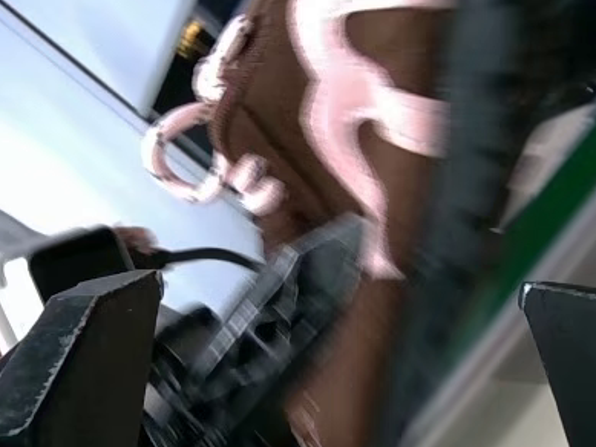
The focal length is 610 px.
> What's the length of the vector from the surface at (83, 358) to the surface at (579, 371) (cm)? Roughly is fine. Answer in a sentence.
I'd say 7 cm.
> What's the as-the-crow-flies distance from the surface at (144, 277) to the surface at (175, 404) (cm)? Roughly is fine. Tell me briefly.
Roughly 6 cm.
> At what distance from the camera does the surface at (46, 371) appear (cm)? Roughly is fine. Tell me briefly.
Maybe 6 cm.
> Which is nearer to us in this shot, the surface at (210, 435) or the surface at (478, 110)? Answer in a sentence.
I'd say the surface at (478, 110).
> Find the distance between the surface at (83, 358) and the camera. Measure in cm. Roughly is fine. Answer in a sentence.
It's about 7 cm away.
> Depth reading at the surface at (579, 371) (cm)? Roughly is fine. Answer in a sentence.
It's 9 cm away.
> Distance from the surface at (46, 371) to the surface at (210, 435) (cm)? Roughly is fine. Tell me briefly.
Just about 9 cm.
> The surface at (175, 404) or the surface at (144, 277), farther from camera? Tell me briefly.
The surface at (175, 404), I'd say.
